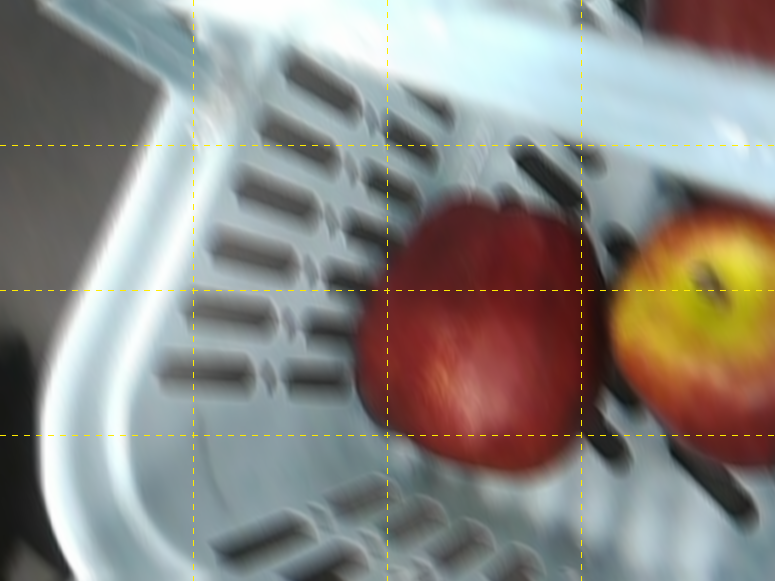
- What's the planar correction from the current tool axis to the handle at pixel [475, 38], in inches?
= 0.3 to the right; 1.5 up
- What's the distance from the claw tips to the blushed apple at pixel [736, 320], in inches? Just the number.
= 7.0
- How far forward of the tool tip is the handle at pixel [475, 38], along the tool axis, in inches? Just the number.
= 1.1
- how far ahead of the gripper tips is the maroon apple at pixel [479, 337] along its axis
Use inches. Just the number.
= 6.3
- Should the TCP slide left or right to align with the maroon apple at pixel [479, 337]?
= right
